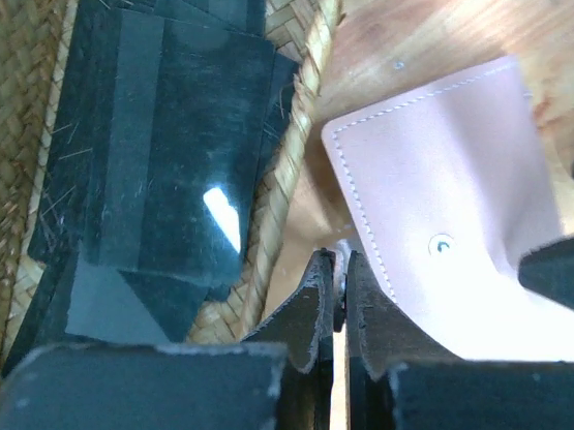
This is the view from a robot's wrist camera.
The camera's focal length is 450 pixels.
Estimate the camera's range to pixel x=555, y=336. (in cm) Reply in plain English.
It's roughly 16.1 cm from the lens.

Estimate the camera's range to pixel x=460, y=106. (in cm) Reply in plain English.
It's roughly 15.0 cm from the lens.

Estimate the camera's range to pixel x=393, y=196. (in cm) Reply in plain English.
It's roughly 15.0 cm from the lens.

Estimate the camera's range to pixel x=220, y=266. (in cm) Reply in plain English.
It's roughly 16.5 cm from the lens.

Estimate the camera's range to pixel x=425, y=31. (in cm) Reply in plain English.
It's roughly 15.7 cm from the lens.

